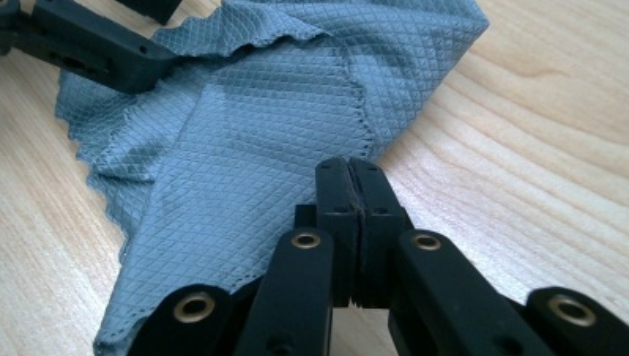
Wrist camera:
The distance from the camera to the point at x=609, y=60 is 5.5 inches.
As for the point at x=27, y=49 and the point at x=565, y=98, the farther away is the point at x=565, y=98.
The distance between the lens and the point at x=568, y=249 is 4.2 inches.
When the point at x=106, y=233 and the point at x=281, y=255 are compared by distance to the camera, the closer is the point at x=281, y=255.
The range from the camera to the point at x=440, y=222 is 4.4 inches.
